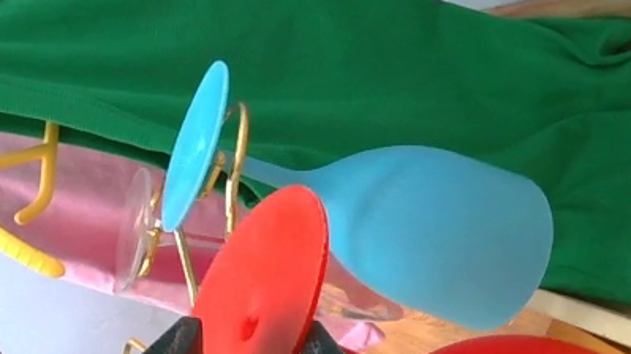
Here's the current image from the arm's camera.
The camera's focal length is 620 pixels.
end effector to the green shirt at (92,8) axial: 25.4 centimeters.
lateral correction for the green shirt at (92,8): Left.
